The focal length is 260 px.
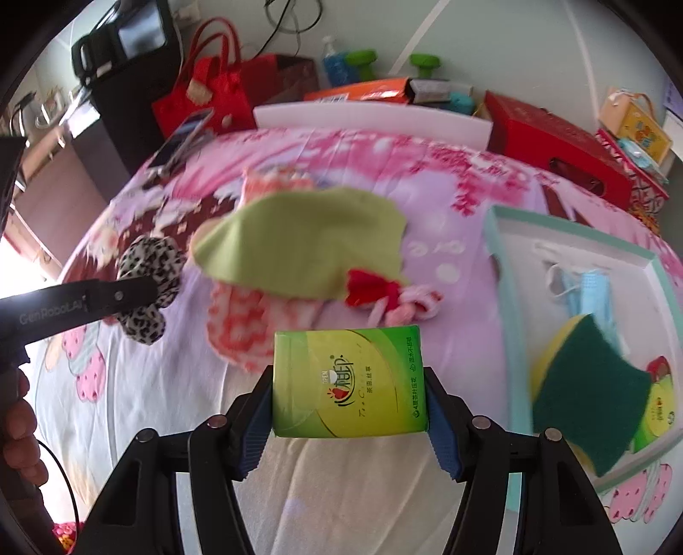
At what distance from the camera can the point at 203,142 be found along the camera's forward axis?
0.380m

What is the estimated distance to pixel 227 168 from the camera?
0.303 meters

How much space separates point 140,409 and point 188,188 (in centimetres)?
28.5

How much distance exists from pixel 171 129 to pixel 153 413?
0.622m

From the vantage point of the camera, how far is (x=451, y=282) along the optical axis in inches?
7.30

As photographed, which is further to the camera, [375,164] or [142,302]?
[375,164]

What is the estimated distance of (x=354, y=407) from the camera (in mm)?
95

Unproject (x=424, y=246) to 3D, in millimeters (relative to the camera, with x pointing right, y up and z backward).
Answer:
(64, 45, -205)

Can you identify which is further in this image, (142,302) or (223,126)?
(223,126)

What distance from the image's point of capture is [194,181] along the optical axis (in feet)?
0.978

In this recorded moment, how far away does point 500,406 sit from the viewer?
0.445 ft

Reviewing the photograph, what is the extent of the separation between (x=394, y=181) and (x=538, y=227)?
15.4cm

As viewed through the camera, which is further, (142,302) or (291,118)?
(291,118)

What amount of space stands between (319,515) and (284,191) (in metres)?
0.191

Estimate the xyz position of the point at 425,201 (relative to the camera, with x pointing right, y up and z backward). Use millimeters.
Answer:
(77, 98, -235)

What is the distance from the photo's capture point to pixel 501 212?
19.2 centimetres

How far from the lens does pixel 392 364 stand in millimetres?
101

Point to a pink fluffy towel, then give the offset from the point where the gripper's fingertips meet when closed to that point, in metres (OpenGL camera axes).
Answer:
[252, 325], offset (-0.060, 0.021, -0.030)

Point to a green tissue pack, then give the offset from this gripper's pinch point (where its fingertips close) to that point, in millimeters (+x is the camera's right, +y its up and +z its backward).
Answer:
(348,382), offset (0, 5, 30)

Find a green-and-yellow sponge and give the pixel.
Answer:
(585, 384)

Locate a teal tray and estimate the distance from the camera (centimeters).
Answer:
(504, 273), 16.0 centimeters

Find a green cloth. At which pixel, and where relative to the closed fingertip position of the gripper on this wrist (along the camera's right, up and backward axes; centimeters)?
(307, 243), offset (-2.6, 7.4, -3.9)
